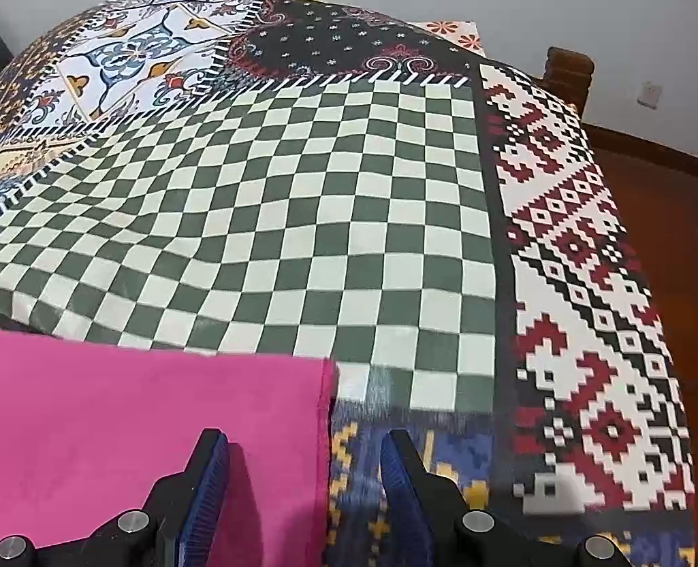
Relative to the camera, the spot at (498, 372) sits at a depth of 132 millimeters.
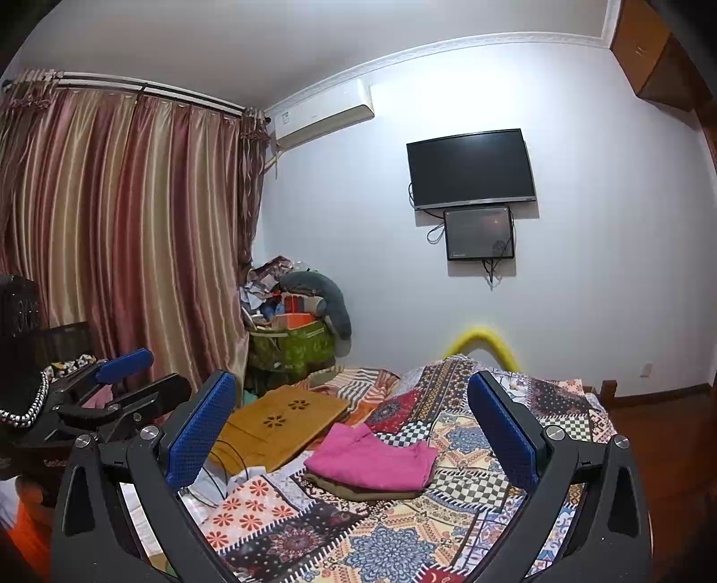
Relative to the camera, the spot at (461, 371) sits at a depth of 864 millimeters.
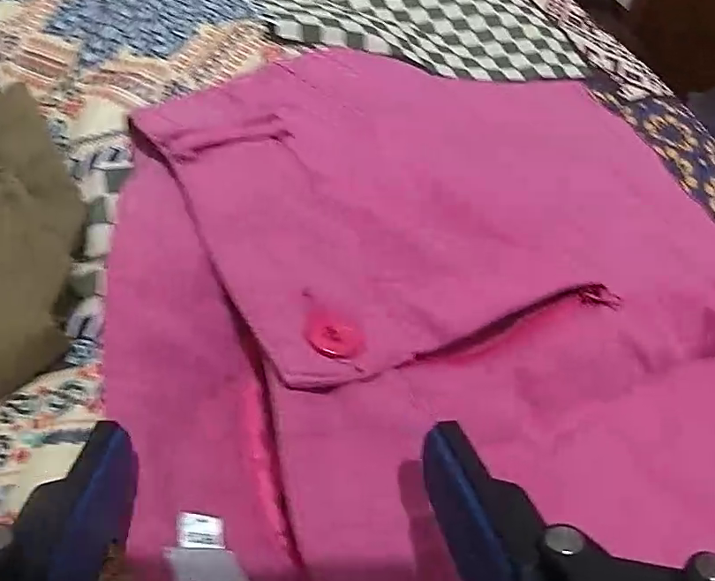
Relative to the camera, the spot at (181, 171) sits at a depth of 177 millimeters.
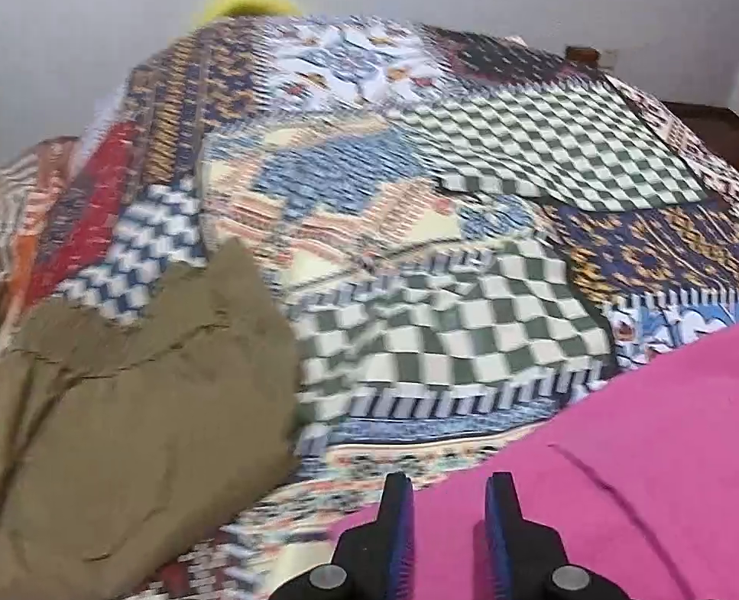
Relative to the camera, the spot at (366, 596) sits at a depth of 71 millimeters.
